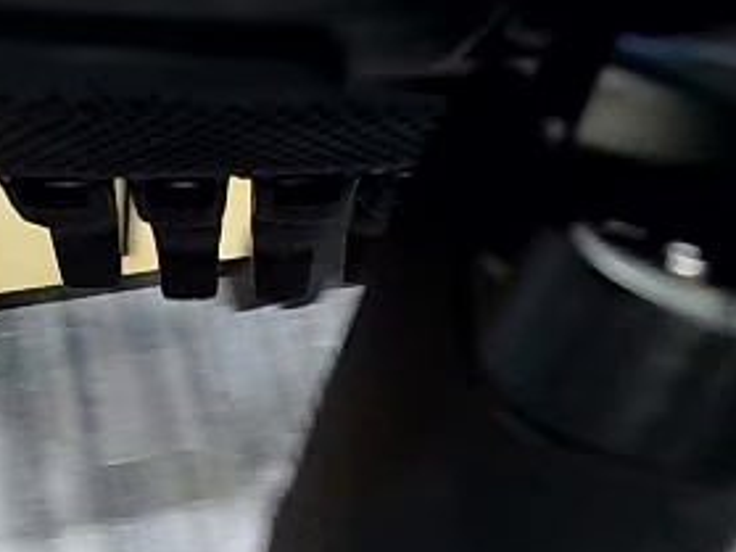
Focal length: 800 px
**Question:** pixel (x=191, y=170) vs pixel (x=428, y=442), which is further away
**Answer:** pixel (x=191, y=170)

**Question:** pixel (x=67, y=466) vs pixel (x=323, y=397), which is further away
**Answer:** pixel (x=67, y=466)

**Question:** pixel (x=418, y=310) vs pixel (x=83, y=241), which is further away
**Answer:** pixel (x=83, y=241)

